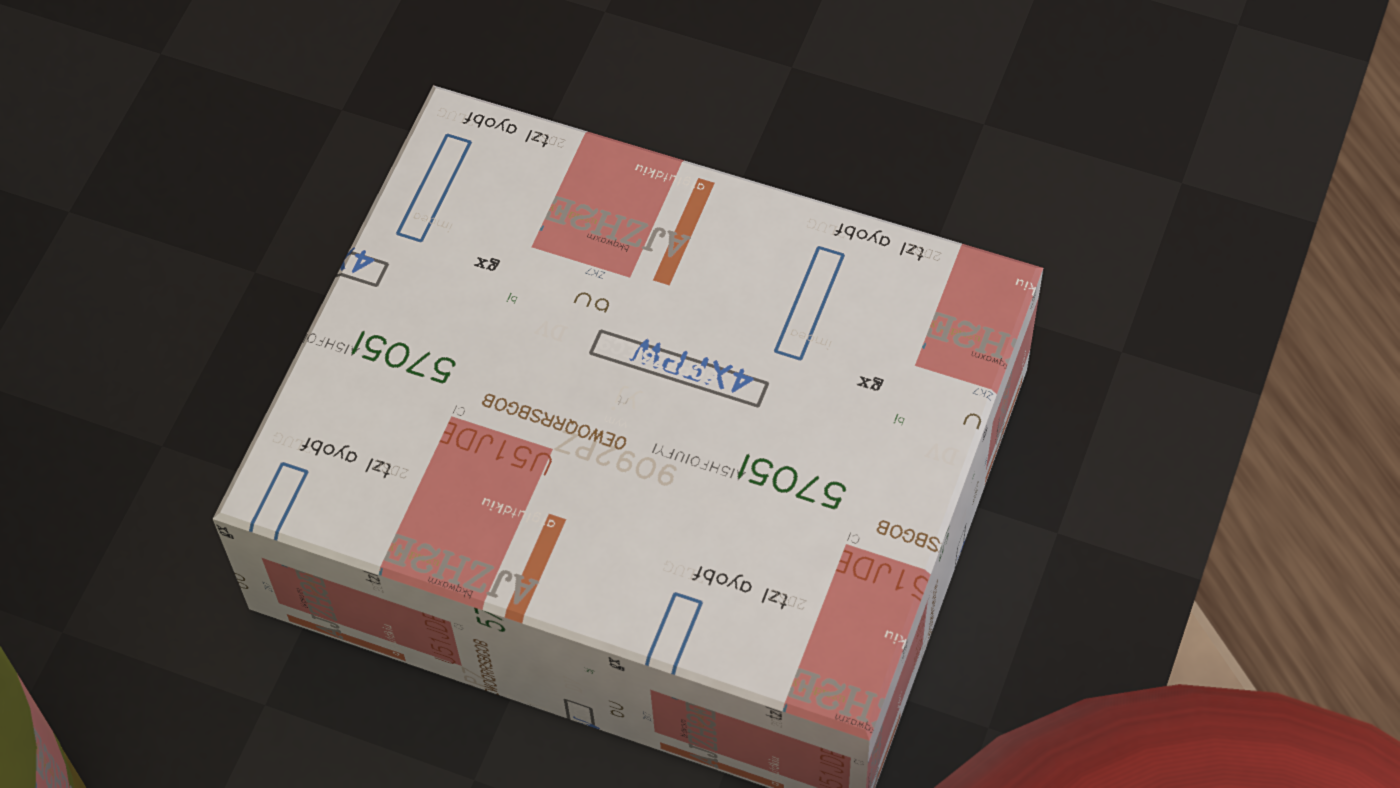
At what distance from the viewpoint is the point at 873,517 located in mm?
331

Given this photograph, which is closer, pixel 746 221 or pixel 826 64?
pixel 746 221

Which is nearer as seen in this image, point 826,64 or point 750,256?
point 750,256

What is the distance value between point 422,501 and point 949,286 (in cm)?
7.2

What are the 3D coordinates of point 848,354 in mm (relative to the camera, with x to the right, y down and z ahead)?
(18, -5, 342)

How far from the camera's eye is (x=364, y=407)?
1.116 feet

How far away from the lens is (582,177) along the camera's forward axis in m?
0.356

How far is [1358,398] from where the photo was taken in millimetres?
1080

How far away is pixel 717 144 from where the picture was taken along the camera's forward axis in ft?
1.284

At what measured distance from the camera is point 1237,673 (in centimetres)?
35.1

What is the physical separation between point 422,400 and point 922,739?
0.076 meters

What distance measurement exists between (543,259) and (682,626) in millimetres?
54

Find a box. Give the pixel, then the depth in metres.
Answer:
[636,444], 0.337 metres

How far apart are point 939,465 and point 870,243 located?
33 millimetres

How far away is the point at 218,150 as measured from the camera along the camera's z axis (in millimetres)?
393

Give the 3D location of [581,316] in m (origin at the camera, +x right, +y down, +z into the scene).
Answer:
(-0.015, -0.010, 0.346)

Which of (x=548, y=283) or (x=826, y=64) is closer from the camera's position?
(x=548, y=283)

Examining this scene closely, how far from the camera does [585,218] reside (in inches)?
13.88
